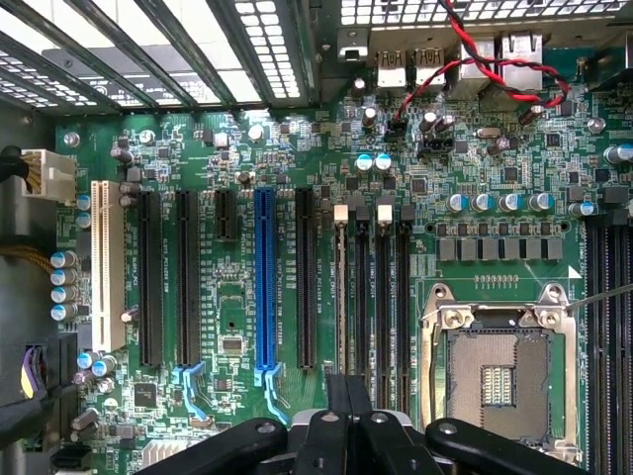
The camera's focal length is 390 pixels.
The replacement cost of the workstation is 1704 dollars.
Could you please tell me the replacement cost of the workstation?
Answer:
The replacement cost of the workstation is 1704 dollars.
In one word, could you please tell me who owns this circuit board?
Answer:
Unknown
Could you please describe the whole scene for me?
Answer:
The photo looks down into an open computer case with a green circuit board full of slots, capacitors and chips. A black gripper reaches in from the bottom edge, and a metal-framed processor socket sits towards the right. Metal slats and perforated panels run along the top, with cables at the left and upper right.
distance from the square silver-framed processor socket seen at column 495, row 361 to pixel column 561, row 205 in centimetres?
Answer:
8.5 centimetres
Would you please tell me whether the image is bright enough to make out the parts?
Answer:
Yes, the scene is lit well enough to make out the parts, with bright light showing through the openings at the top.
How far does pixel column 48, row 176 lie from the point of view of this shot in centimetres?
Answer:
18.8 centimetres
